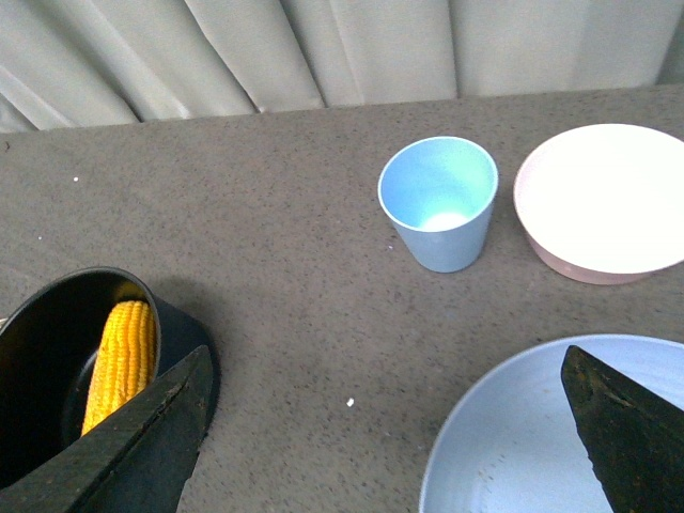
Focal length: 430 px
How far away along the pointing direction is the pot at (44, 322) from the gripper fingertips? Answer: approximately 0.205 m
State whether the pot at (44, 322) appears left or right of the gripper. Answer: left
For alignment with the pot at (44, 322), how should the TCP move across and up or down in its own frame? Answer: left by 0.260 m; down by 0.152 m
